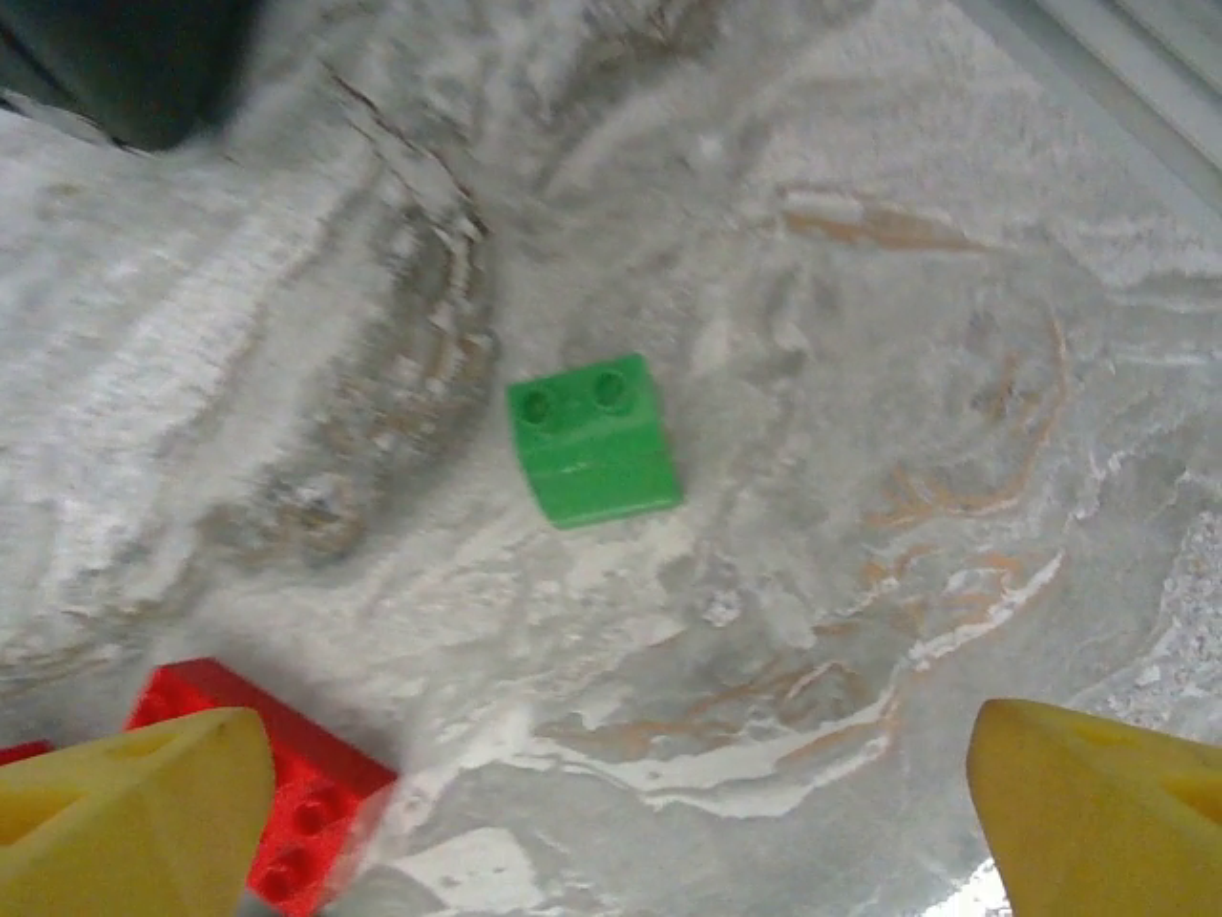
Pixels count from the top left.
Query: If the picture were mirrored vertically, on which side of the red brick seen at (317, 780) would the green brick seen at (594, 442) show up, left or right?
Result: right
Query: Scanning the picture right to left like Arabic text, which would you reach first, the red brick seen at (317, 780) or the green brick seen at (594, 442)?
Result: the green brick
